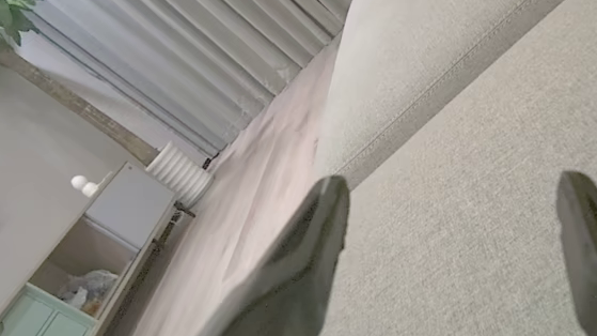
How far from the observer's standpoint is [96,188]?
3221 millimetres

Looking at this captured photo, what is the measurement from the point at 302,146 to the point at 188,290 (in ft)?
2.438

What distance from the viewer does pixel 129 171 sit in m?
3.197

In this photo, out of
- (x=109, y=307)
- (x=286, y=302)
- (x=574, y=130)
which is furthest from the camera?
(x=109, y=307)

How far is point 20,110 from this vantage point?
3528 mm

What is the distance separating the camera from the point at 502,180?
0.899 ft

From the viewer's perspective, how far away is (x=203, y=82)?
4053mm

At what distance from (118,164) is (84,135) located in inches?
10.23

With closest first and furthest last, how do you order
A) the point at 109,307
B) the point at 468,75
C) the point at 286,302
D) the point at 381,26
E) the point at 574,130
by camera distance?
1. the point at 286,302
2. the point at 574,130
3. the point at 468,75
4. the point at 381,26
5. the point at 109,307

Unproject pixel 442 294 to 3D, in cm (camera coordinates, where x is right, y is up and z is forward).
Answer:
(7.1, -6.4, 25.8)

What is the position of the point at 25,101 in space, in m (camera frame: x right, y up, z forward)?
(-1.557, 0.400, 3.591)

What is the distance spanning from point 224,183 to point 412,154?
2874mm

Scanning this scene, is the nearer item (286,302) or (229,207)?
(286,302)

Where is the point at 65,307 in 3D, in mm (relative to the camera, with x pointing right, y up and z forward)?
(-911, -562, 2466)

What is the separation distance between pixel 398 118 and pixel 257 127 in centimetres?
303.2

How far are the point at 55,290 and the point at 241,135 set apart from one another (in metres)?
1.508

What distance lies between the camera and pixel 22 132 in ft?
11.261

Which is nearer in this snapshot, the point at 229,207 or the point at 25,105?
the point at 229,207

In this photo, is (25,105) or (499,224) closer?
(499,224)

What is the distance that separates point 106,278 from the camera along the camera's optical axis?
2886 mm

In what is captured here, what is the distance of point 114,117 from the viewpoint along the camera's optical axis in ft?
12.901

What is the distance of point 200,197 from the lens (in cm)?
358.5

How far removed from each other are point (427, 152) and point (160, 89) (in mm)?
3917
